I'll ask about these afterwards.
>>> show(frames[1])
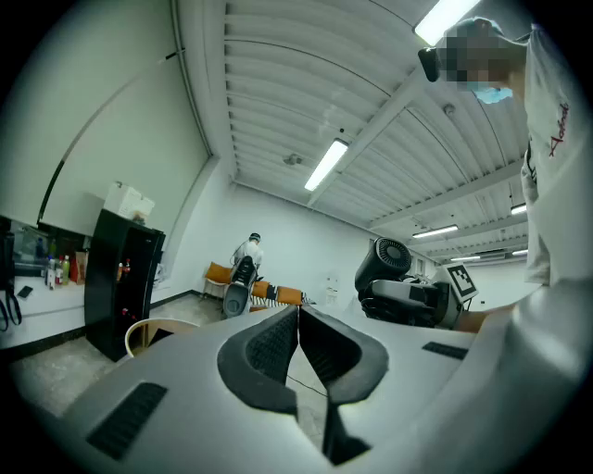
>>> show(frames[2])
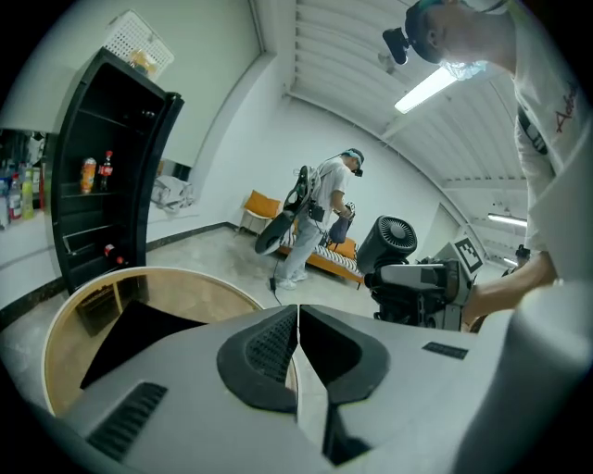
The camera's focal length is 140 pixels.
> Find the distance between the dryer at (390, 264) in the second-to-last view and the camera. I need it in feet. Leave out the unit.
0.7
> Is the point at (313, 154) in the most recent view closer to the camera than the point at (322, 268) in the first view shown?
Yes.
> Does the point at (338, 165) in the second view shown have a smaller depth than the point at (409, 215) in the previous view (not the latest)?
Yes.
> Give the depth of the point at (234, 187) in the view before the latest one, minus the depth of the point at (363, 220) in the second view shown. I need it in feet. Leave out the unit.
2.2
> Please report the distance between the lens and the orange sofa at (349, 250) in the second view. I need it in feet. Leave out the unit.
7.9
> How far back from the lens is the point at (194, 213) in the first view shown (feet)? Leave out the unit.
6.6
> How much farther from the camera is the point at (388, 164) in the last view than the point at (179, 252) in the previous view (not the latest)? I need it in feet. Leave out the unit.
1.8
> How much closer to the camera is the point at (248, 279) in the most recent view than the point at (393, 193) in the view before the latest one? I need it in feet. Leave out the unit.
3.8
